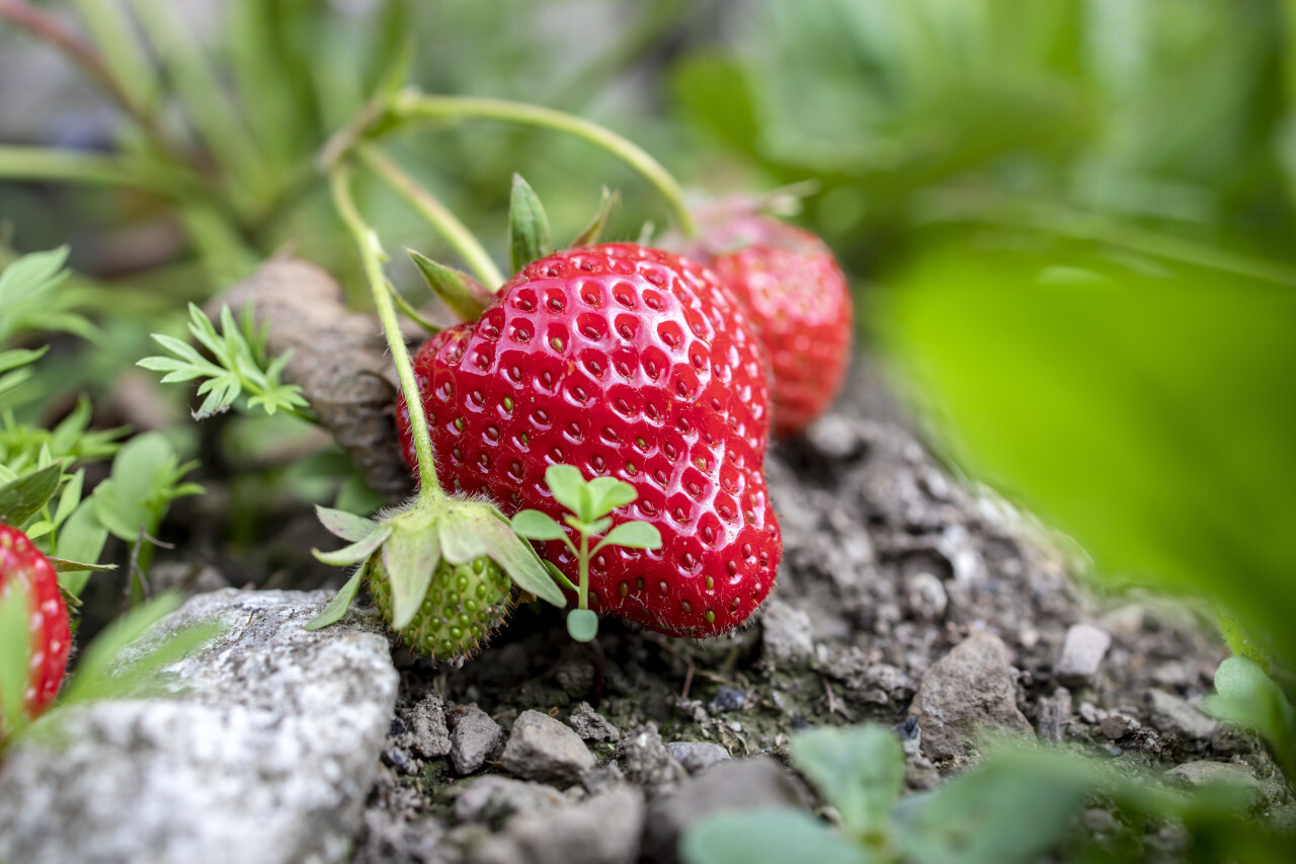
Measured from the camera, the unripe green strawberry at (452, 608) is 4 inches away.
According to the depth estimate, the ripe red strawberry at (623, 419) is 5 inches from the camera.
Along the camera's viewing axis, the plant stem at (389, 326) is 5 inches out.
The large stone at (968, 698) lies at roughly 5 inches from the camera.
